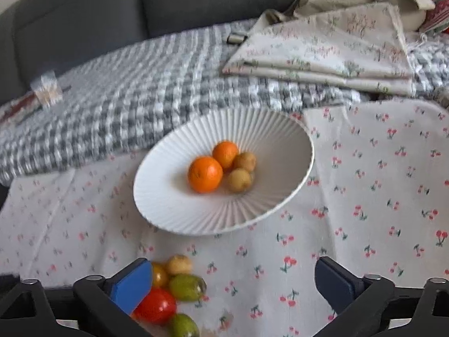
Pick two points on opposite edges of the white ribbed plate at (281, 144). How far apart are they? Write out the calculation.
Actual size ≈ 21.2 cm
Opposite edges: (136, 206), (308, 136)
Apparent size = √((308 − 136)² + (206 − 136)²) = 186 px
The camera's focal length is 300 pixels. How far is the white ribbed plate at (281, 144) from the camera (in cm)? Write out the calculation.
Distance from the camera = focal length × actual size / apparent size = 300 × 21.2 / 186 = 34.2 cm
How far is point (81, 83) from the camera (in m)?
0.683
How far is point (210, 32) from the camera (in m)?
0.740
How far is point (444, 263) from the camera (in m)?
0.217
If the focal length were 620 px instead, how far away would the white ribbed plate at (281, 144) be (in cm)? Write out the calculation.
Distance from the camera = focal length × actual size / apparent size = 620 × 21.2 / 186 = 70.7 cm
